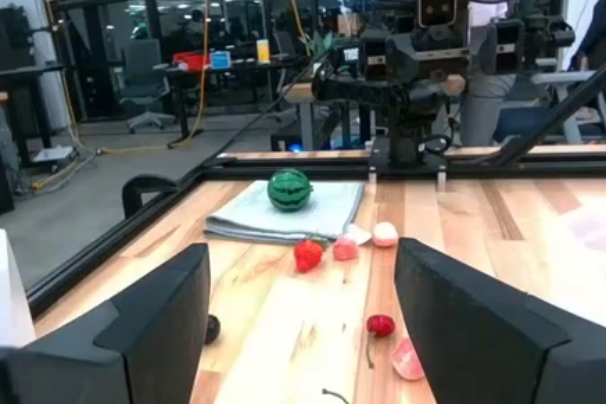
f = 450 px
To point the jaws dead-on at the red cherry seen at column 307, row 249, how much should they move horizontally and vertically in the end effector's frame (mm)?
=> 43 mm to the right, then 185 mm down.
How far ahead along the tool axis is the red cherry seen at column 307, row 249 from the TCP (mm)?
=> Approximately 349 mm.
